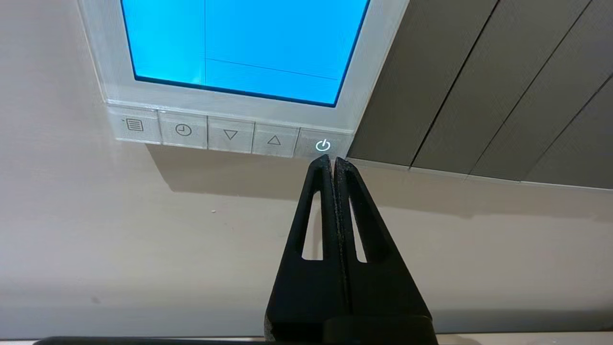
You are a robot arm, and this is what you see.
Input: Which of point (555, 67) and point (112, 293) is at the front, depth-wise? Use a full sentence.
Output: From the camera's viewpoint, the closer of point (555, 67) and point (112, 293) is point (555, 67).
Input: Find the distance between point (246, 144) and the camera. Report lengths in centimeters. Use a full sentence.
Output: The range from the camera to point (246, 144) is 12 centimeters.
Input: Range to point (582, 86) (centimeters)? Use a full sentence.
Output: The estimated depth of point (582, 86) from the camera is 11 centimeters.
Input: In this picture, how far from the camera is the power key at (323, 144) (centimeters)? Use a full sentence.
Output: The power key at (323, 144) sits 12 centimeters from the camera.
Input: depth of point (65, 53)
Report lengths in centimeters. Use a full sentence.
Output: Point (65, 53) has a depth from the camera of 10 centimeters.
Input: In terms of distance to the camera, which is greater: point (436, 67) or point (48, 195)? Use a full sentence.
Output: Of point (436, 67) and point (48, 195), the more remote from the camera is point (48, 195).
